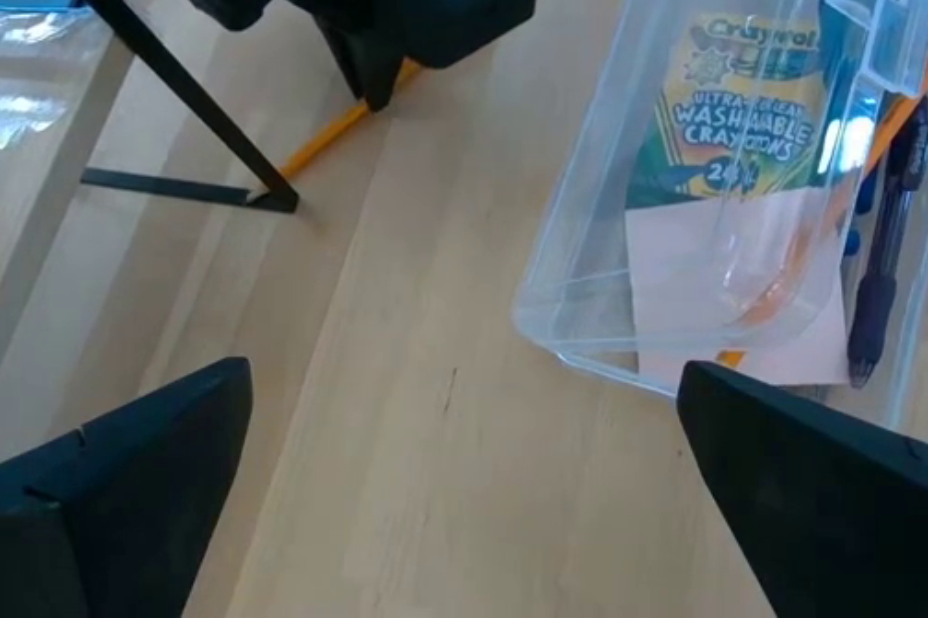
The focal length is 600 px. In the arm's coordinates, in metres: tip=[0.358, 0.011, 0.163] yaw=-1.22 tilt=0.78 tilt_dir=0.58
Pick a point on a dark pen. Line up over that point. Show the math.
Dark pen: pixel (882, 232)
Spot straight below the gripper: (518, 485)
Gap right in the image ≈ 0.157 m
Gap up in the image ≈ 0.094 m
Image right, in the arm's axes = (cos(yaw), sin(yaw)) = (cos(-1.22), sin(-1.22)) = (0.344, -0.939)
Image up, in the arm's axes = (-sin(yaw), cos(yaw)) = (0.939, 0.344)
Move = gap right × image right + gap up × image up = 0.157 × (0.344, -0.939) + 0.094 × (0.939, 0.344) = (0.142, -0.115) m
New position = tip + move = (0.358, 0.011) + (0.142, -0.115) = (0.500, -0.104) m
Length of the move = √(0.142² + (-0.115)²) = 0.183 m
Lined up already (within 0.02 m)? 0.183 ≥ 0.02, so no
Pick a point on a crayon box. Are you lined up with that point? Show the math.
Crayon box: pixel (752, 100)
Spot straight below the gripper: (518, 485)
Gap right in the image ≈ 0.117 m
Gap up in the image ≈ 0.155 m
Image right, in the arm's axes = (cos(yaw), sin(yaw)) = (cos(-1.22), sin(-1.22)) = (0.344, -0.939)
Image up, in the arm's axes = (-sin(yaw), cos(yaw)) = (0.939, 0.344)
Move = gap right × image right + gap up × image up = 0.117 × (0.344, -0.939) + 0.155 × (0.939, 0.344) = (0.186, -0.057) m
New position = tip + move = (0.358, 0.011) + (0.186, -0.057) = (0.544, -0.046) m
Length of the move = √(0.186² + (-0.057)²) = 0.195 m
Lined up (within 0.02 m)? 0.195 ≥ 0.02, so no
